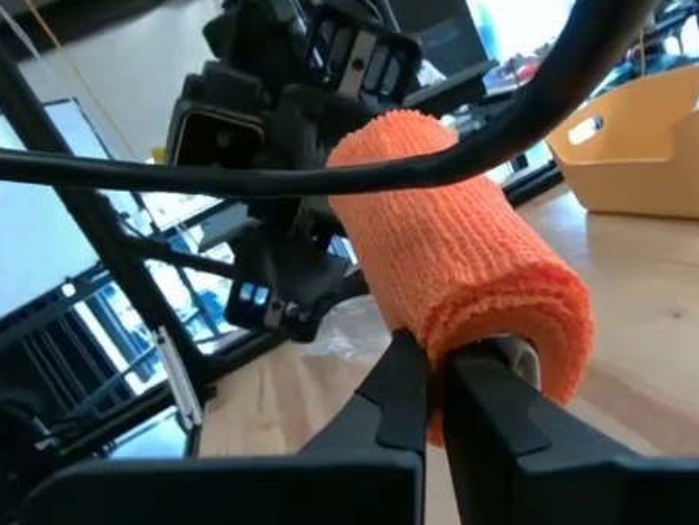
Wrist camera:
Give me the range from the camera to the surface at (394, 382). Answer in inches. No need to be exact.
3in
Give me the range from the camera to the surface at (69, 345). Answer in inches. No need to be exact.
106in
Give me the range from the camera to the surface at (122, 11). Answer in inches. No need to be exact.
116in
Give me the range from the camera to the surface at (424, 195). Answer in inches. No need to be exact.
5in
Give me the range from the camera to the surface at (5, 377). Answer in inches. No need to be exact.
96in
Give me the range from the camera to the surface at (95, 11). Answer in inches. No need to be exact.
114in
